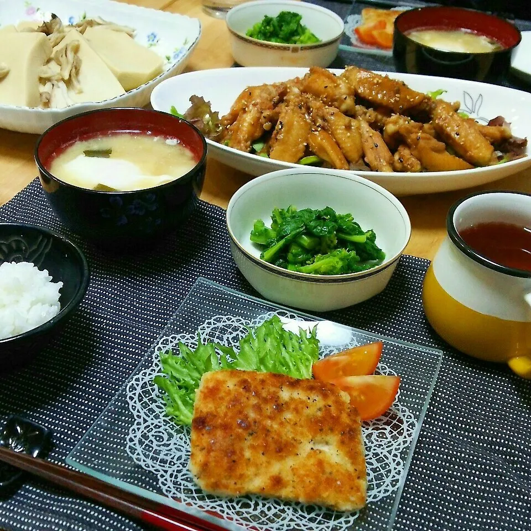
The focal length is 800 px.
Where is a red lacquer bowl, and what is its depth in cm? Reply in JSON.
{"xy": [126, 204], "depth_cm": 54.0}
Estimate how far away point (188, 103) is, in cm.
72.2
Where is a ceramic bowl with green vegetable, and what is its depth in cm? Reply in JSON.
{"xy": [316, 237], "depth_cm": 56.6}
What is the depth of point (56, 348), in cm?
52.0
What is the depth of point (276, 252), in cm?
56.6
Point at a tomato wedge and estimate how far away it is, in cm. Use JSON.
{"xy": [370, 393], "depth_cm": 48.2}
